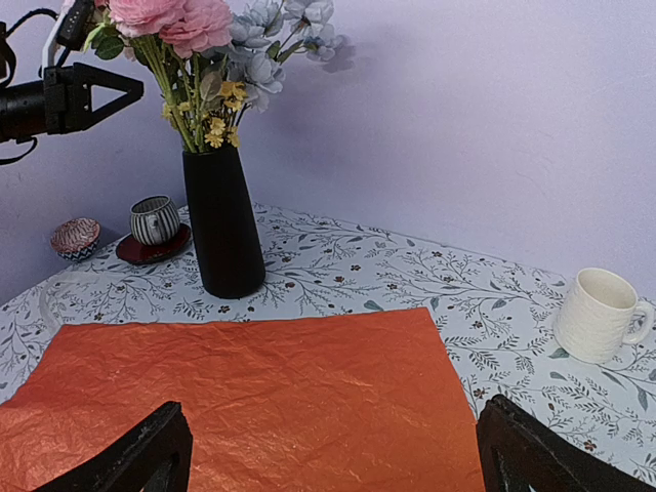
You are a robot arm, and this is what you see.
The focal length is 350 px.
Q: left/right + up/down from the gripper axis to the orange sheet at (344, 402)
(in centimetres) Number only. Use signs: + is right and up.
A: (1.5, -19.7)
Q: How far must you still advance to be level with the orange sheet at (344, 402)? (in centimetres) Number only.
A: 16.7
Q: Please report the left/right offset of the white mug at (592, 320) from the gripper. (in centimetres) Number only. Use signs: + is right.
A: 30.1
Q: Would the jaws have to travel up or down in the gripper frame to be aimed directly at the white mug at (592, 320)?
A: down
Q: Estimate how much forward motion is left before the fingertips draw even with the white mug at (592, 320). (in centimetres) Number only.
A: 18.5
